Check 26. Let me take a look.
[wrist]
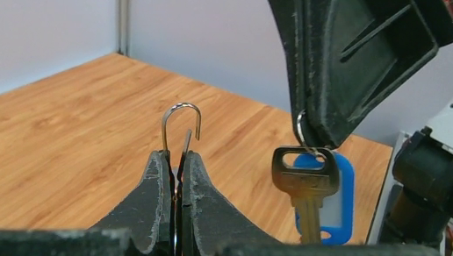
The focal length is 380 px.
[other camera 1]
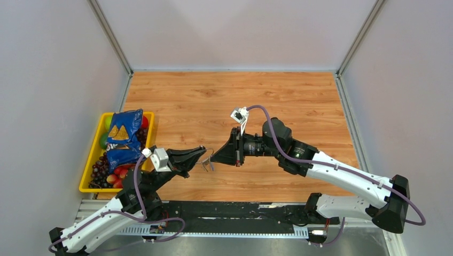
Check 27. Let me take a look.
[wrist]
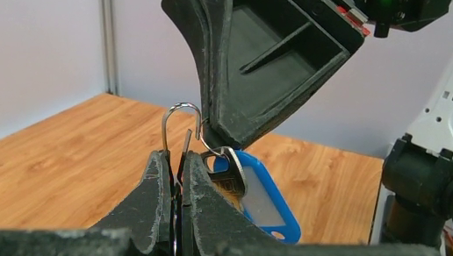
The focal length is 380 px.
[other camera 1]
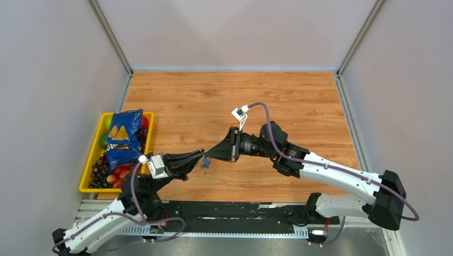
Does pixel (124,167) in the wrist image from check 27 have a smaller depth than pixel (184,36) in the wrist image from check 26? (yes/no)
Yes
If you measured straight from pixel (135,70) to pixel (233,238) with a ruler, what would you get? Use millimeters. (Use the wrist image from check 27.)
1000 mm
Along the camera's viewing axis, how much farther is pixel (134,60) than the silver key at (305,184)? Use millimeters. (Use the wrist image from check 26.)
826 mm
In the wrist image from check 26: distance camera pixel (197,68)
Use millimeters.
973 mm
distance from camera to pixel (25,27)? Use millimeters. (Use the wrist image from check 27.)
770 mm
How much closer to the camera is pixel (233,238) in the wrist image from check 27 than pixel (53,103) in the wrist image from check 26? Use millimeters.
649 mm
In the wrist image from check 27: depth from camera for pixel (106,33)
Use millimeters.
996 mm
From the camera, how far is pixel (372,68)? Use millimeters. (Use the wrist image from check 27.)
783 mm
